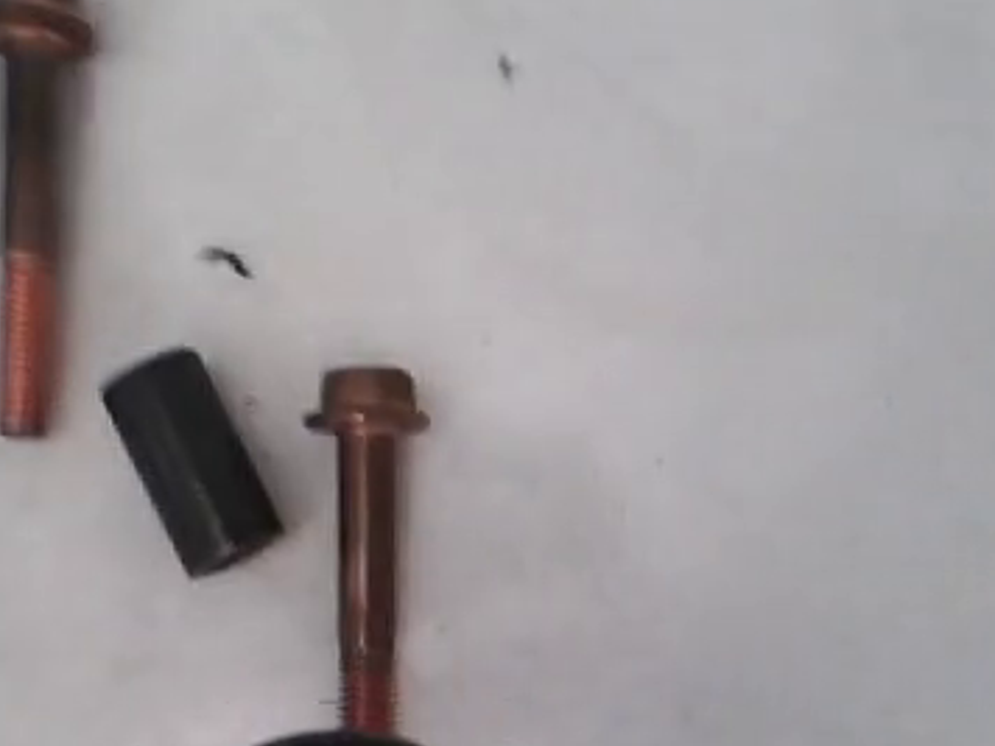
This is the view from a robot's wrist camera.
Could the gripper sweep through the whole right half of the photo and hit the loose black sleeve located at column 194, row 459?
[A] yes
[B] no
B

If you sort the loose black sleeve located at column 194, row 459 and the copper-coloured bolt located at column 367, row 537 by x ascending, which is at index 0, the loose black sleeve located at column 194, row 459 or the copper-coloured bolt located at column 367, row 537?
[A] the copper-coloured bolt
[B] the loose black sleeve
B

